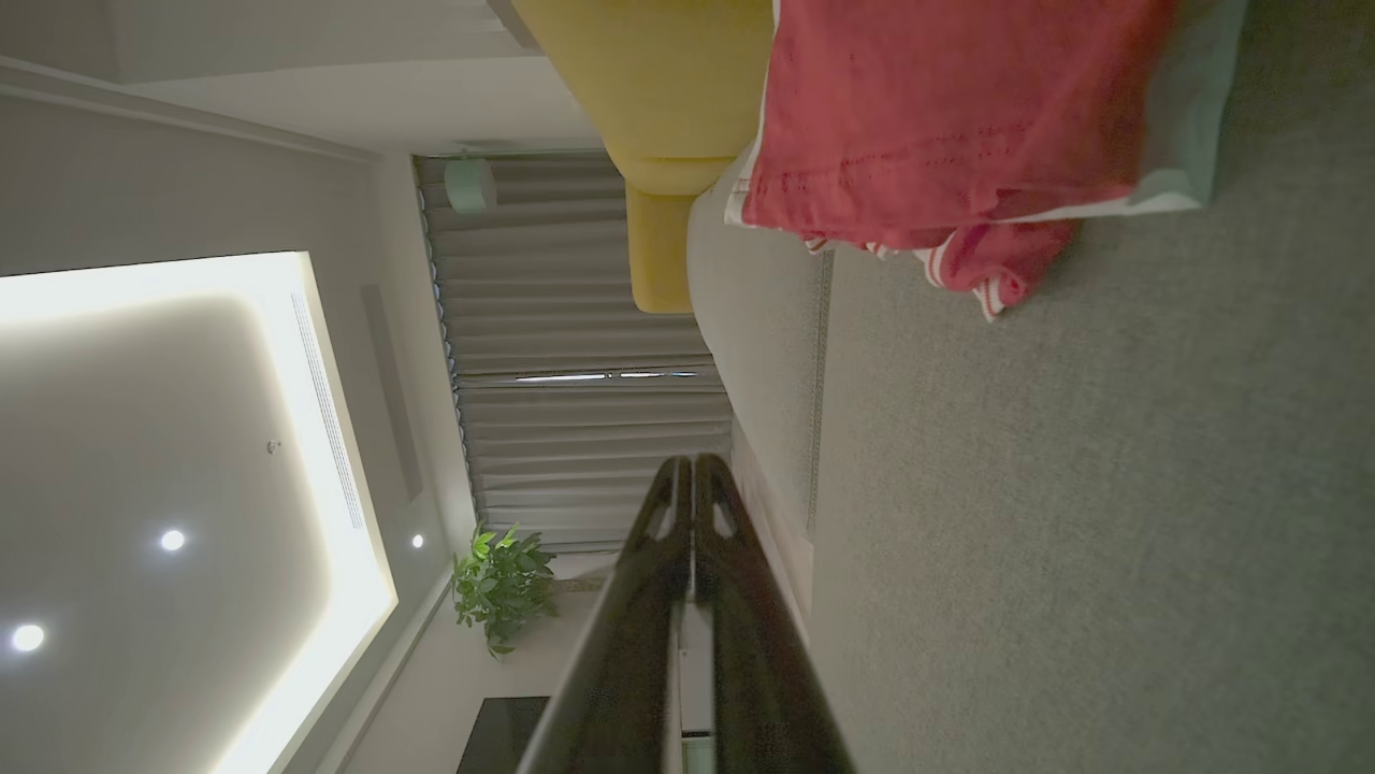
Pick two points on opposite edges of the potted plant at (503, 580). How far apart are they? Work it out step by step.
Actual size ≈ 75.9 cm
Opposite edges: (502, 534), (505, 653)
Apparent size = √((505 − 502)² + (653 − 534)²) = 119 px
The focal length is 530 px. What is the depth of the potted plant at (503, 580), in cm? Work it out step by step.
Distance from the camera = focal length × actual size / apparent size = 530 × 75.9 / 119 = 338.0 cm
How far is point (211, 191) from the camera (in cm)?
210.9
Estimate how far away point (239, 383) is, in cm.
244.4
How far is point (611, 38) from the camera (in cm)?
54.4
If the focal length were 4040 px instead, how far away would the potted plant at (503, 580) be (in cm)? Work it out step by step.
Distance from the camera = focal length × actual size / apparent size = 4040 × 75.9 / 119 = 2576.8 cm
